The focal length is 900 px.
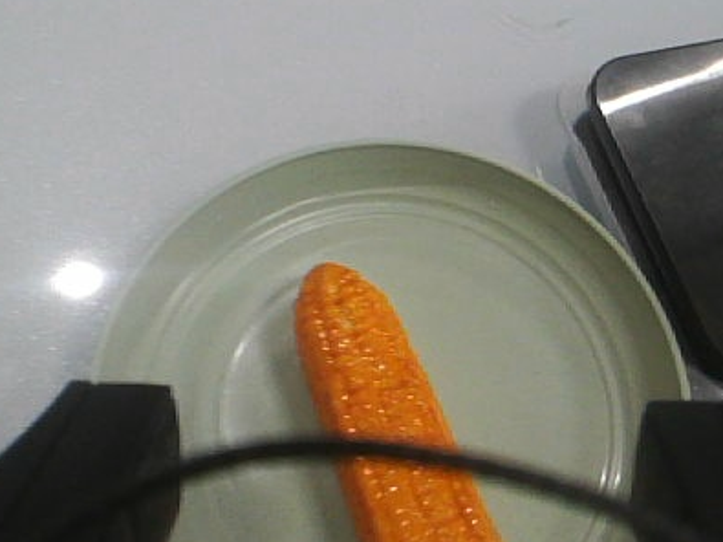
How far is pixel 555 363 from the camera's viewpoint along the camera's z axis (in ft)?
1.08

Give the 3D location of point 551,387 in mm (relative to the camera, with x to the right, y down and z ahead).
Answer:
(69, 42, 325)

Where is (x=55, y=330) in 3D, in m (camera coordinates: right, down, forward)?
(-0.110, 0.021, 0.333)

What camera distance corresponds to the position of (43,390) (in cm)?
32.3

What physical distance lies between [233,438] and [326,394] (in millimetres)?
44

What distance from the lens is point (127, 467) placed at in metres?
0.09

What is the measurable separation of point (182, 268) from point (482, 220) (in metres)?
0.12

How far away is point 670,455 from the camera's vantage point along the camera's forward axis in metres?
0.09

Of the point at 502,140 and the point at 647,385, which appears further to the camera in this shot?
the point at 502,140

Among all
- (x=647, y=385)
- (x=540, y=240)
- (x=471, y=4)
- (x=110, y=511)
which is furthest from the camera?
(x=471, y=4)

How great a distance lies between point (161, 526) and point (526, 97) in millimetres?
326

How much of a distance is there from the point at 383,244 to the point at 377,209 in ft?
0.05

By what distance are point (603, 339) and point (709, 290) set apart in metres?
0.04

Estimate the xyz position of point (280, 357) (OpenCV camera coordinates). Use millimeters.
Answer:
(-29, 31, 324)

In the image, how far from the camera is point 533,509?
30.6cm

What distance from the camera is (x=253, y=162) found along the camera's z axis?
1.221 feet

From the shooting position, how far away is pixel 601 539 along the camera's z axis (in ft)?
0.97

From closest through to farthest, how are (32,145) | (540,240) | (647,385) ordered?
1. (647,385)
2. (540,240)
3. (32,145)

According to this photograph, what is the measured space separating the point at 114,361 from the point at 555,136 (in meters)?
0.20

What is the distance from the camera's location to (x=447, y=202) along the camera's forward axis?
352mm

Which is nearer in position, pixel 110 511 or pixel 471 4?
pixel 110 511

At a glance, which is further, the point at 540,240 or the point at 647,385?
the point at 540,240

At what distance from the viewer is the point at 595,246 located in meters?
0.33
